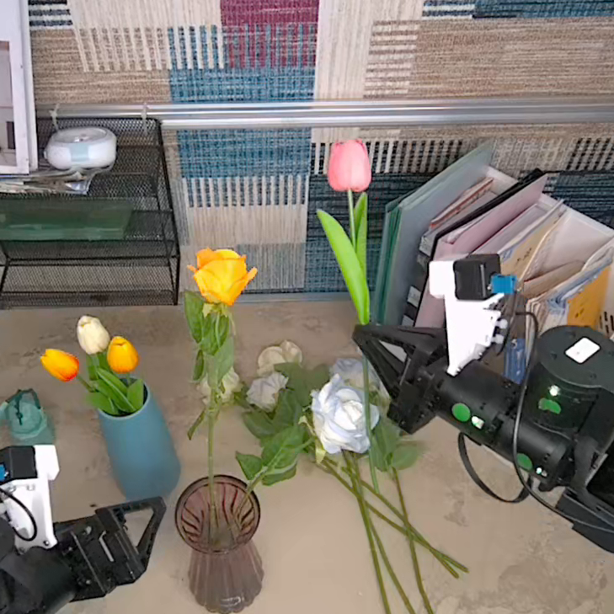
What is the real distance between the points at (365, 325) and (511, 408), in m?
0.16
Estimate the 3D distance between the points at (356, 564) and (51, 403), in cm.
56.1
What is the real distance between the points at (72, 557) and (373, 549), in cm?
50.7
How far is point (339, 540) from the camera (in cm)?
91.9
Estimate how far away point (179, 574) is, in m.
0.89
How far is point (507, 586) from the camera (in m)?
0.88
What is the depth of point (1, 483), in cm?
55.2
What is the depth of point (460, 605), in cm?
86.7
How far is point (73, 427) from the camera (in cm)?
106.0
